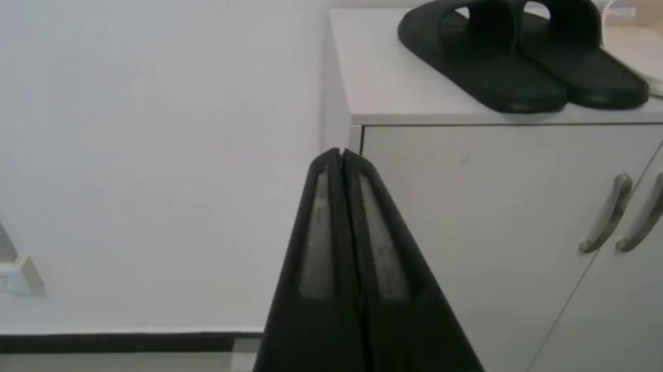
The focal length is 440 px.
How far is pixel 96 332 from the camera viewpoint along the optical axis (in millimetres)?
976

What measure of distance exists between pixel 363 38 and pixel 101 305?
0.808 metres

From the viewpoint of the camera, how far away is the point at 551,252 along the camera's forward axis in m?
0.478

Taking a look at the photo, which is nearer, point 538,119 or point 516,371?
point 538,119

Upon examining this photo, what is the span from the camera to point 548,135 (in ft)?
1.248

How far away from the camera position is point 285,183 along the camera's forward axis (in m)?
0.764

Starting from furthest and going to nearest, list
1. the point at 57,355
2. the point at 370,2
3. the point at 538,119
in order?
the point at 57,355, the point at 370,2, the point at 538,119

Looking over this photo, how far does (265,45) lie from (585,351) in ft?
2.005

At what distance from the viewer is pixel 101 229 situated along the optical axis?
794 mm

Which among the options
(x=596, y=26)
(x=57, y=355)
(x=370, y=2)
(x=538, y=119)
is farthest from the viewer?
(x=57, y=355)

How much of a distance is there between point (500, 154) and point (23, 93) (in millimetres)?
656

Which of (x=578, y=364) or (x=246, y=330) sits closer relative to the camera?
(x=578, y=364)

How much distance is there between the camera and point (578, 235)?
18.31 inches

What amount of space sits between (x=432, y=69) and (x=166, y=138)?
1.477ft

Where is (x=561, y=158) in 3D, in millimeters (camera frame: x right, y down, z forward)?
(202, -25, 398)

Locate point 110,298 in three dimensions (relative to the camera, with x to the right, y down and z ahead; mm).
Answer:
(-474, 241, 911)

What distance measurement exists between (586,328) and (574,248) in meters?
0.168

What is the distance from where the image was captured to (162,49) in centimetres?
60.6

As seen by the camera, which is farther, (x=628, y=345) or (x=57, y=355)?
(x=57, y=355)

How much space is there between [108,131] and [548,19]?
628 mm

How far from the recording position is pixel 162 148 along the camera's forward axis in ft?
2.300

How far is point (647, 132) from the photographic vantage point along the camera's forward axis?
15.42 inches

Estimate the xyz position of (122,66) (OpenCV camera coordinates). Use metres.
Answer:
(-0.302, -0.173, 0.613)
